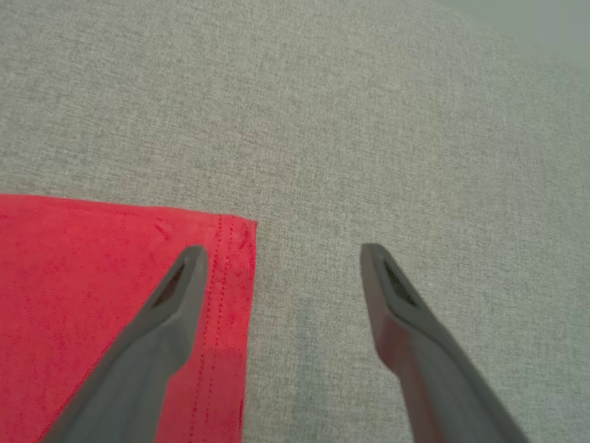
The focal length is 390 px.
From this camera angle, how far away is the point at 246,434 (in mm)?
152

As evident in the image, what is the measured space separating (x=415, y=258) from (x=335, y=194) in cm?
5.3

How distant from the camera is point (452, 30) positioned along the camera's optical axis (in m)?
0.28

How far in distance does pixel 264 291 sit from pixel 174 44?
135mm

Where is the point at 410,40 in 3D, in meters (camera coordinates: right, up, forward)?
(0.077, 0.120, 0.262)

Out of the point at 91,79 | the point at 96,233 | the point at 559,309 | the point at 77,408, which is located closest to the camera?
the point at 77,408

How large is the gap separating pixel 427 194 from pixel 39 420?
0.20 meters

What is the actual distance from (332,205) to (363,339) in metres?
0.07

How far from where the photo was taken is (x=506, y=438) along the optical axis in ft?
0.19

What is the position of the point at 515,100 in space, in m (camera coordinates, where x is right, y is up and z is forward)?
(0.152, 0.084, 0.276)

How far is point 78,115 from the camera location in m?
0.17

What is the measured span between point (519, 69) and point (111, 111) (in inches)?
11.13

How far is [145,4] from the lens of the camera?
0.657 ft

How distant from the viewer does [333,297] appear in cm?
18.1

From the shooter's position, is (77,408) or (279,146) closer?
(77,408)

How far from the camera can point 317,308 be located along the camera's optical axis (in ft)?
0.58

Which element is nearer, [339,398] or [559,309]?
[339,398]

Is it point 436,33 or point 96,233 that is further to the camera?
point 436,33

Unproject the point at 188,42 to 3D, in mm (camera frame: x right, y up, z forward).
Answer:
(-56, 94, 200)

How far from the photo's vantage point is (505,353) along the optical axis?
0.20 metres

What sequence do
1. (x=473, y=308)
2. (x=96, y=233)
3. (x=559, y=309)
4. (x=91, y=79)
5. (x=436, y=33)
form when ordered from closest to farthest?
(x=96, y=233)
(x=91, y=79)
(x=473, y=308)
(x=559, y=309)
(x=436, y=33)

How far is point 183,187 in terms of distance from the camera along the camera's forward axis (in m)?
0.17

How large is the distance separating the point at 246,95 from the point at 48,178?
10.2 cm
